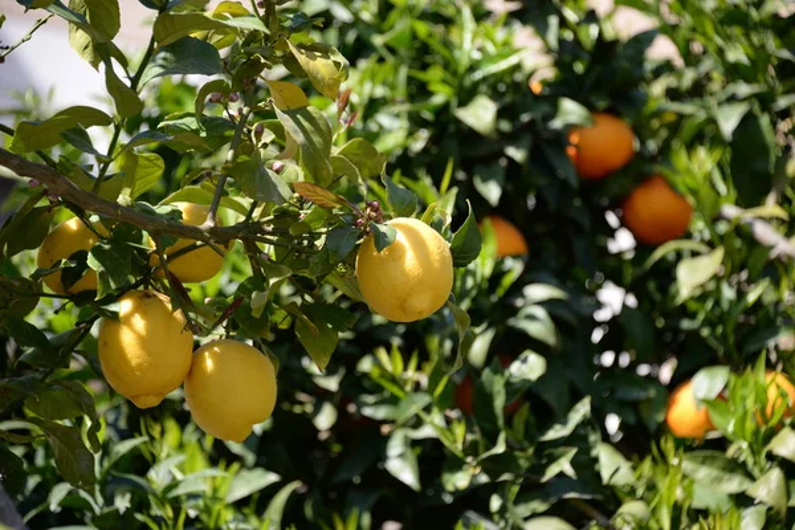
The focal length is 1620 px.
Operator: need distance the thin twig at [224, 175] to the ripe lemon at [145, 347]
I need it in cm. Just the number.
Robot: 13.2
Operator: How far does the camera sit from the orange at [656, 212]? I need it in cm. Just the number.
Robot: 181.5
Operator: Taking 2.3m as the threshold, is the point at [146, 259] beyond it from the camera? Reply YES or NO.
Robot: NO
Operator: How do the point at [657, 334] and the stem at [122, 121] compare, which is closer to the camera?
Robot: stem at [122, 121]
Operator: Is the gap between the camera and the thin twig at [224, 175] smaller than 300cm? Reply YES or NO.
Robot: YES
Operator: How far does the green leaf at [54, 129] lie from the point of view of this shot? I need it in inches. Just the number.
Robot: 44.7
